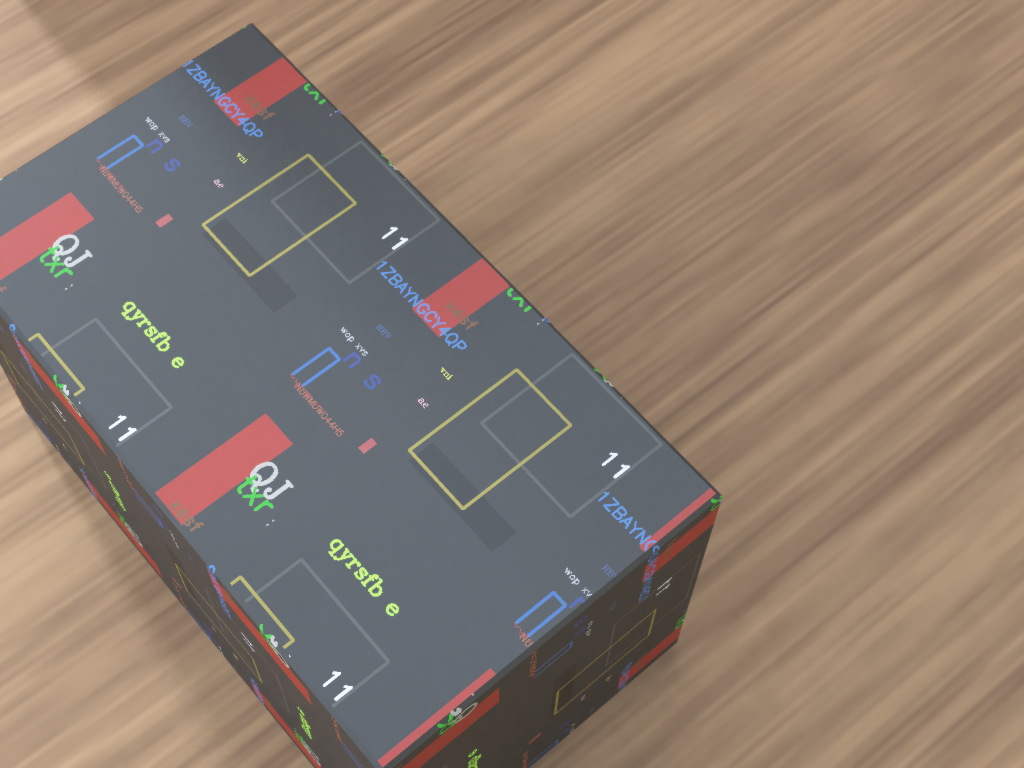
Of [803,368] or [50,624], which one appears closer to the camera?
[50,624]

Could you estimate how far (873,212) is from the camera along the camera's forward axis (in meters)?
0.372

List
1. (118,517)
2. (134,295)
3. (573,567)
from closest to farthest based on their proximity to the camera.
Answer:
(573,567) < (134,295) < (118,517)

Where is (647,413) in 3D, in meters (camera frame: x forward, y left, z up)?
(0.348, -0.028, -0.006)

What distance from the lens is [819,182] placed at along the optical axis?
0.376m

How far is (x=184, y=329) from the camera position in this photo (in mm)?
274

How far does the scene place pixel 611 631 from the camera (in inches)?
10.92

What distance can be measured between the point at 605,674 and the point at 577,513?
50 millimetres

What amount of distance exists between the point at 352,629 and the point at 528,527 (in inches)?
1.23

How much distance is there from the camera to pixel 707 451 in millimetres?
344

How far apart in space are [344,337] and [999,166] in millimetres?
177

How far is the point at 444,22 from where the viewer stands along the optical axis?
1.297 feet

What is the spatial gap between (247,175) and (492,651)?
0.095 metres

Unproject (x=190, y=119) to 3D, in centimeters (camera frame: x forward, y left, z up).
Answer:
(29.4, 5.6, 4.6)

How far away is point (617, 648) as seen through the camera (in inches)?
11.43

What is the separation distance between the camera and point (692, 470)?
0.264 metres

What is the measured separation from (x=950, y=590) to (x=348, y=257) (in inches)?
5.45

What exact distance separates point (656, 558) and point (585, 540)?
12mm

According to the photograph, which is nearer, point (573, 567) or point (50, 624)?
point (573, 567)

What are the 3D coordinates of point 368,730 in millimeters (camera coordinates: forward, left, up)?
(244, 21, -50)

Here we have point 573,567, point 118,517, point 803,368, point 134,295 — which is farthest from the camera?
point 803,368

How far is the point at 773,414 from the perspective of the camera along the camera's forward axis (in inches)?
13.72

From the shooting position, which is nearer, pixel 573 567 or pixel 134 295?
pixel 573 567
